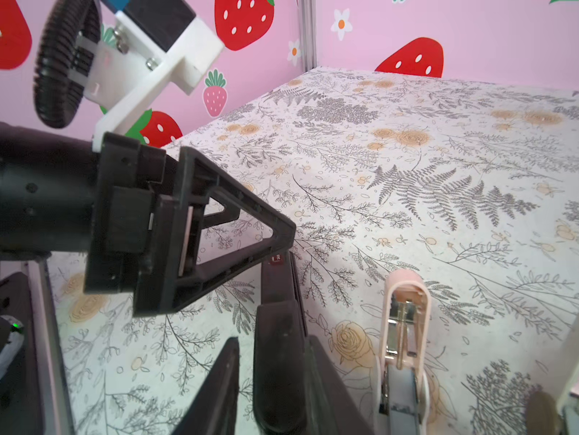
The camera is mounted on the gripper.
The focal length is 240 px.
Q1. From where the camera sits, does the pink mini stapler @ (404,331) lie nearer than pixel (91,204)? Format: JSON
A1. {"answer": false}

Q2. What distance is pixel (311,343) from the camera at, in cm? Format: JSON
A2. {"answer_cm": 9}

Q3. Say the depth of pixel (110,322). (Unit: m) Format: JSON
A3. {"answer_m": 0.22}

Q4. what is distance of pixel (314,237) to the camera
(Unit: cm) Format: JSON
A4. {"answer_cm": 26}

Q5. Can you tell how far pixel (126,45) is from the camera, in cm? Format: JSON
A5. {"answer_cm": 12}

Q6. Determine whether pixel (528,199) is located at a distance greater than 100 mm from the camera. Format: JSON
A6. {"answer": true}

